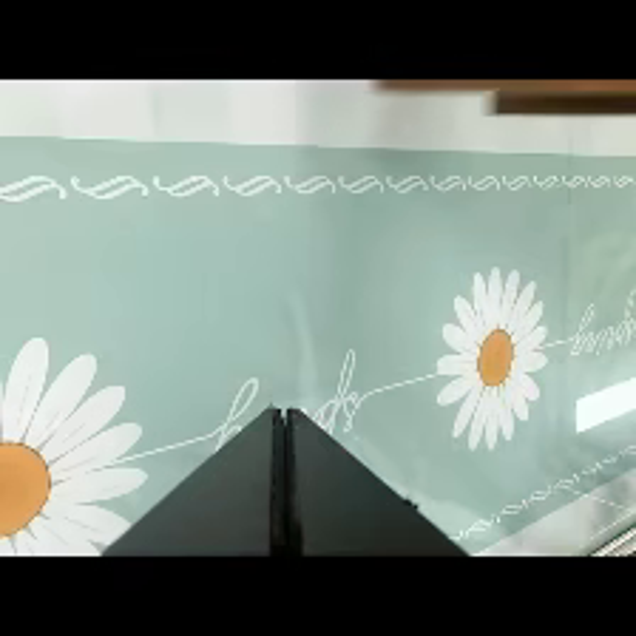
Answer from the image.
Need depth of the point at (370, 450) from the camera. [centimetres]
38.5 centimetres
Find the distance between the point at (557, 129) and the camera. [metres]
0.462 metres
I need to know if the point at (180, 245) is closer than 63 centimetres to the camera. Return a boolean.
True
